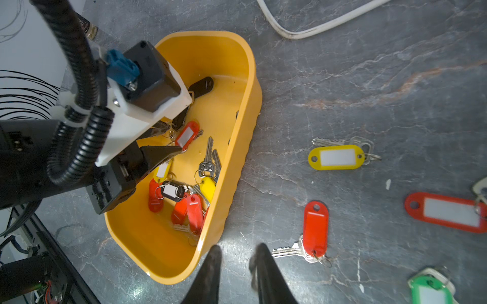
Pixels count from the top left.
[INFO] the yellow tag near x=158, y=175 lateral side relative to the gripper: left
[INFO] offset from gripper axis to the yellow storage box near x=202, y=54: 2 inches left; 4 inches up
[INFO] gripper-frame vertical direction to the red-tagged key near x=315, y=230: down
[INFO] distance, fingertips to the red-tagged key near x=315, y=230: 4 inches
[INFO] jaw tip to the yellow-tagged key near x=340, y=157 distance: 5 inches
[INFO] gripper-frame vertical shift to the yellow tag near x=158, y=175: 2 inches down
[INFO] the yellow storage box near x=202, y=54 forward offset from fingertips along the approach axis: 7 inches
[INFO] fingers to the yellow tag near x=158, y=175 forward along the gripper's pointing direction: 6 inches
